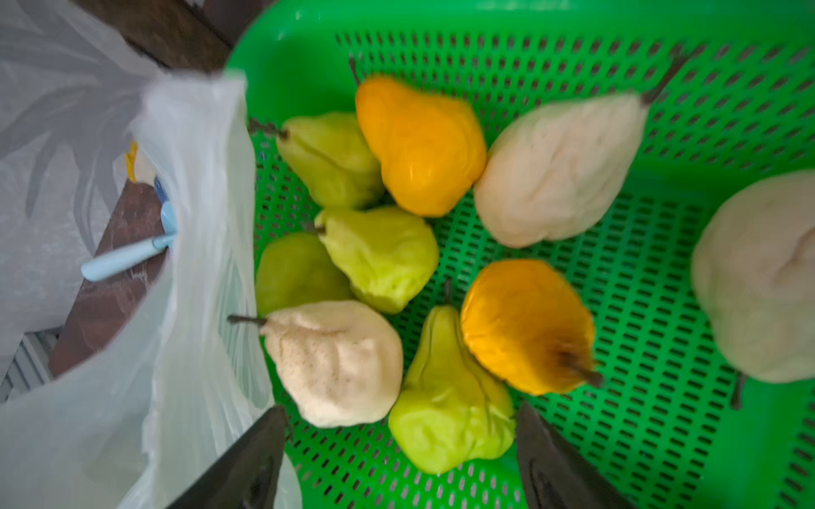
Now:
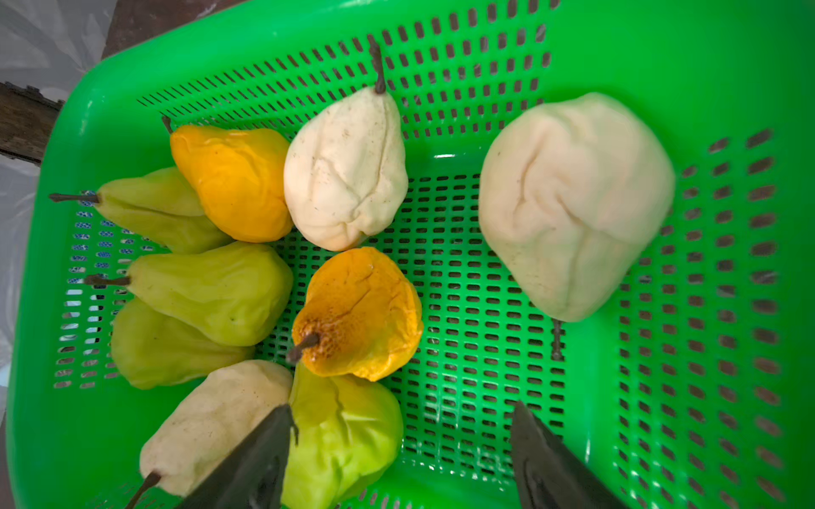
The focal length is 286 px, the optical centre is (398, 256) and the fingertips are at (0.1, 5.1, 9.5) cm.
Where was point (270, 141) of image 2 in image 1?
[473, 117]
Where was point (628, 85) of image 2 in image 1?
out of view
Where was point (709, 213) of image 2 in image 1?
out of view
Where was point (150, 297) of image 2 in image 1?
[342, 252]
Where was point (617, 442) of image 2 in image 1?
out of view
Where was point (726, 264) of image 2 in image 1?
out of view
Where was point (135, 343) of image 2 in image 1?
[283, 286]
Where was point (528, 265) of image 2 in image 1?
[763, 322]
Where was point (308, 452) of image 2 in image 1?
[453, 425]
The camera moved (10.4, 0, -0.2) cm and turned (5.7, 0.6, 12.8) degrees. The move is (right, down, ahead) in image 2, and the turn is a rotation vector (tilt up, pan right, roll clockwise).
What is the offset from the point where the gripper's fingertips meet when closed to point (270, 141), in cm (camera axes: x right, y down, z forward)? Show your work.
In image 1: (473, 117)
Lens distortion: small
Corrected for the turn = (473, 117) rotated by (-5.7, -0.6, -12.8) degrees = (439, 139)
Disparity in x = 439 − 270 = 169 px
Pixels from centre = 439 − 398 = 41 px
Depth = (focal length × move right − pixels from centre × move ahead) / disparity = (286 × 10.4 − 41 × (-0.2)) / 169 = (2974.4 − (-8.2)) / 169 = 2982.6 / 169 = 17.6 cm
Right of the camera ≈ -7.8 cm
Down from the camera ≈ -6.6 cm
Offset = (right, down, depth) − fingertips = (-7.8, -6.6, 17.6) − (0.1, 5.1, 9.5) = (-7.9, -11.7, 8.1) cm
Between the fingers? no
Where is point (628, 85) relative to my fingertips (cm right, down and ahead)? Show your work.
In image 1: out of view, so can't triangulate
Estimated depth ≈ 10.7 cm
Right of the camera ≈ 8.6 cm
Down from the camera ≈ -6.0 cm
Offset = (right, down, depth) − fingertips = (8.6, -6.0, 10.7) − (0.1, 5.1, 9.5) = (8.5, -11.1, 1.2) cm
Between the fingers? no
